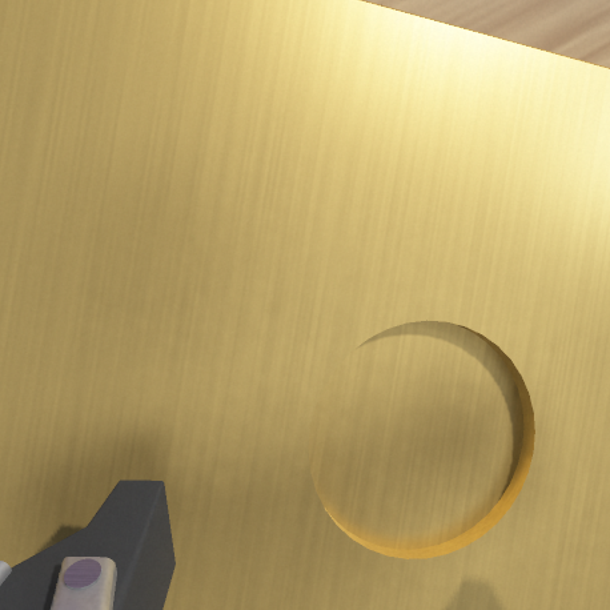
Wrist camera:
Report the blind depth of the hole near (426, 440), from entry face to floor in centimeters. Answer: 0.5 centimeters
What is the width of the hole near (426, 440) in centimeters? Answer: 4.8 centimeters
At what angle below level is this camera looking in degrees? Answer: 79 degrees
